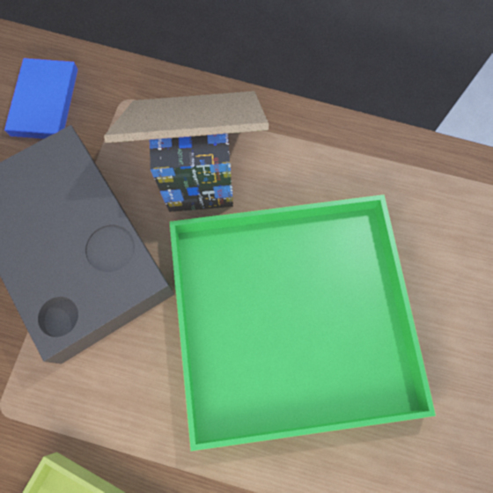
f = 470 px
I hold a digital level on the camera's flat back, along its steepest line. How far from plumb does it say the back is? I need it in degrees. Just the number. 73
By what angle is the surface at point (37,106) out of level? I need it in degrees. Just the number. 0
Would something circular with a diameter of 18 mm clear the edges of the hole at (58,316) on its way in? yes
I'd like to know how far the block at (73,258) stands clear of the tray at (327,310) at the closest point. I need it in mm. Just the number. 5
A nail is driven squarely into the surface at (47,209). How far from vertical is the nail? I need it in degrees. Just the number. 0
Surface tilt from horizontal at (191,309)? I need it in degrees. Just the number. 0
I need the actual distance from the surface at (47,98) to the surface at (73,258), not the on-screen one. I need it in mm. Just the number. 221
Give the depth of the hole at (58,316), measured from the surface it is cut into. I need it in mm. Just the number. 16
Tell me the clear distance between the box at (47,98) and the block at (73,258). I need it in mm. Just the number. 21
